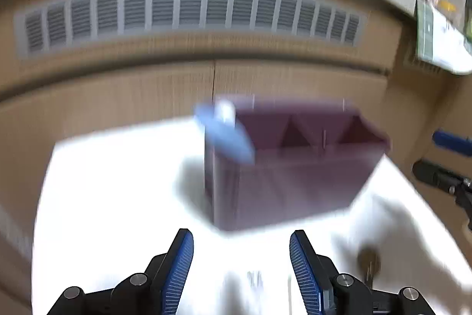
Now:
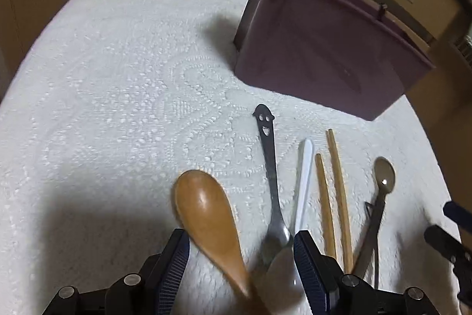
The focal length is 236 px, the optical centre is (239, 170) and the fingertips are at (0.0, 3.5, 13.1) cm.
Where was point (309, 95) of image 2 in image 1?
[286, 214]
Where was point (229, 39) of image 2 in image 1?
[200, 189]
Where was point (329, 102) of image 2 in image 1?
[306, 210]
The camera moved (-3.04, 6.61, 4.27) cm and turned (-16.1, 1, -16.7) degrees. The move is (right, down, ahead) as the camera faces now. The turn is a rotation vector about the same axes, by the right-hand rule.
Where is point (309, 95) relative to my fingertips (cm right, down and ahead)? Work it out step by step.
Match in image 1: (286, 214)
Lens distortion: too large to triangulate
Depth by eye ≈ 20.8 cm
Right of the camera ≈ 6.6 cm
Down from the camera ≈ -7.1 cm
From the fingertips = (right, down, depth) - fingertips = (6.6, -7.1, 20.8) - (0.0, 3.5, 13.1) = (6.6, -10.6, 7.7) cm
Is that point where the fingertips would close? no
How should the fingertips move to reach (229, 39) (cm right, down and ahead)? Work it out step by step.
Match in image 1: (200, 189)
Lens distortion: too large to triangulate
Depth by eye ≈ 22.2 cm
Right of the camera ≈ -1.1 cm
Down from the camera ≈ -13.9 cm
From the fingertips = (right, down, depth) - fingertips = (-1.1, -13.9, 22.2) - (0.0, 3.5, 13.1) = (-1.1, -17.4, 9.1) cm
Is that point where the fingertips would close? no
